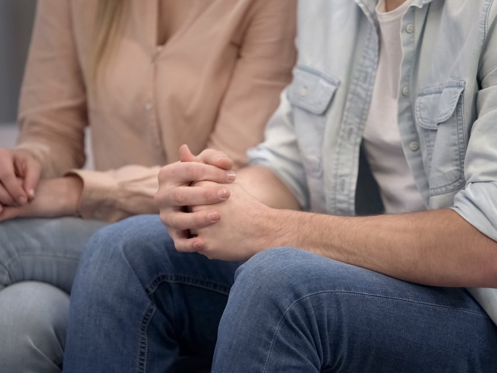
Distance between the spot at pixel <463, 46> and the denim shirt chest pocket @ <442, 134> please 0.11 metres.
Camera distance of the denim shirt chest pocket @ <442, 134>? 1.34 metres.
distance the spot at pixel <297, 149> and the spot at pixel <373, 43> 0.21 metres.
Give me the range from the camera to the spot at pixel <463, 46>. 1.31 metres.
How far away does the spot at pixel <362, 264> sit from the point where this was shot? 1.28 metres.
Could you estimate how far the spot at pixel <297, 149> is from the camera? 1.60 metres.
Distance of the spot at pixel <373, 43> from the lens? 1.48 metres.
